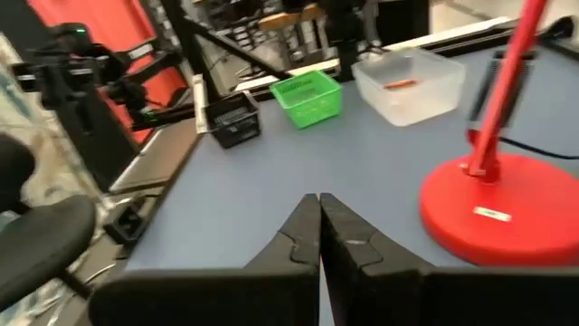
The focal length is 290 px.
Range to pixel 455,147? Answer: 40 centimetres
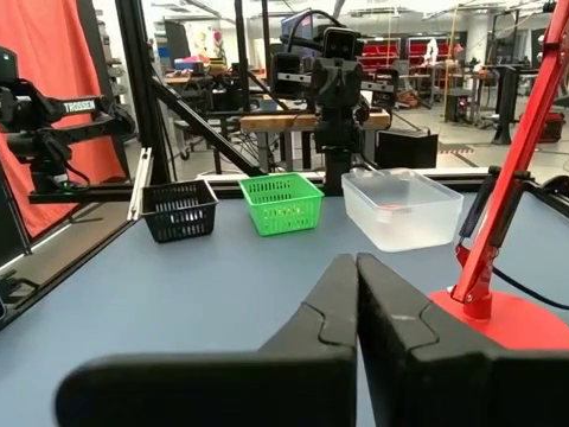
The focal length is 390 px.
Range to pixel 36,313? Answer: 43 centimetres
